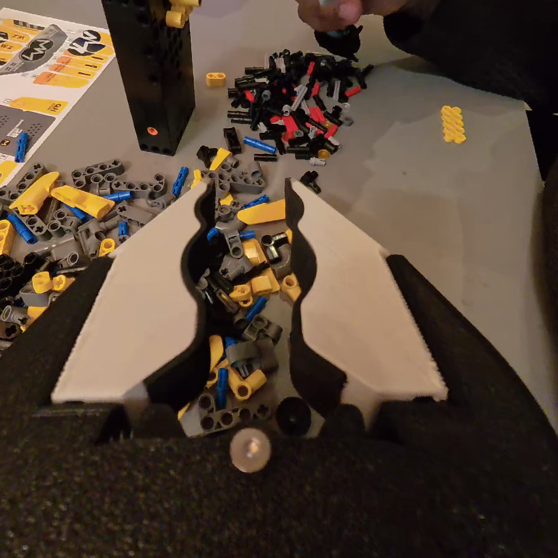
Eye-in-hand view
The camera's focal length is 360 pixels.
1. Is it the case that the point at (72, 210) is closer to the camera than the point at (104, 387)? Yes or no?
no
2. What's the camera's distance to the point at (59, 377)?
6.7 cm from the camera.
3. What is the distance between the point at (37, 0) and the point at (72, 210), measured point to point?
Around 26.9 cm.
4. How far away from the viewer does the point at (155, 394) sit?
I'd estimate 6.8 cm.
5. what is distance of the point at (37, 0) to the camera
The camera is 29.2 cm from the point at (37, 0).
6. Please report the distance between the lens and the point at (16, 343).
Looks like 7.1 cm.
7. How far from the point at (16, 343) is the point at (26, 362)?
I get 0.6 cm.
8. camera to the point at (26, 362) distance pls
The camera is 6.8 cm from the point at (26, 362).
